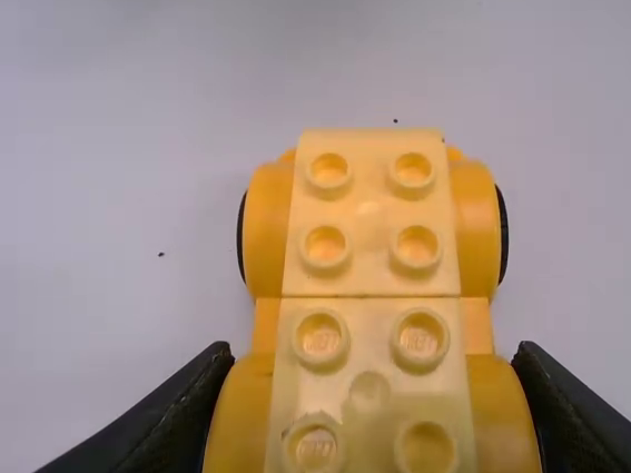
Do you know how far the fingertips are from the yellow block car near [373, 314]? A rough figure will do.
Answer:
Around 1 in, I'd say.
